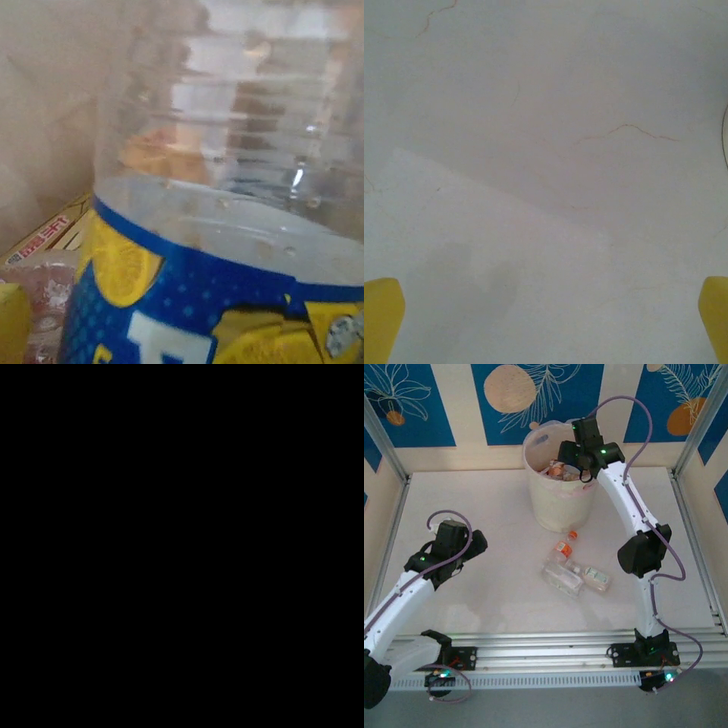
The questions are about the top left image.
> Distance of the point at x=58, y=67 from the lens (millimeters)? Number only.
170
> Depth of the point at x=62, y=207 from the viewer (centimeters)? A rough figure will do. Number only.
24
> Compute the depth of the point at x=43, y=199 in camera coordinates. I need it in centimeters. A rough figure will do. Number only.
24
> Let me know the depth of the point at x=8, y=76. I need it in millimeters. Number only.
169
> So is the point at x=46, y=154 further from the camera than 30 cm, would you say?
no
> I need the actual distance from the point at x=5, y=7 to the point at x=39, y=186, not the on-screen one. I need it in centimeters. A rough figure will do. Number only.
11
